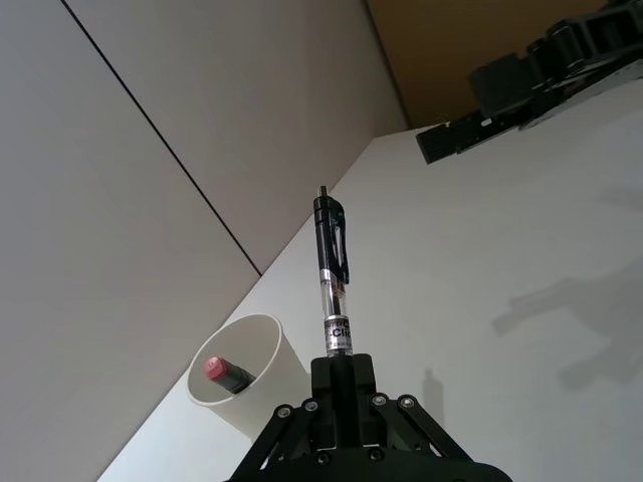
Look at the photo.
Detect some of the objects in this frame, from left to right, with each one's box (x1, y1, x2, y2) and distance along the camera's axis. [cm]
white cup: [187, 314, 310, 441], 35.0 cm
red-tipped black marker: [203, 356, 255, 394], 25.8 cm

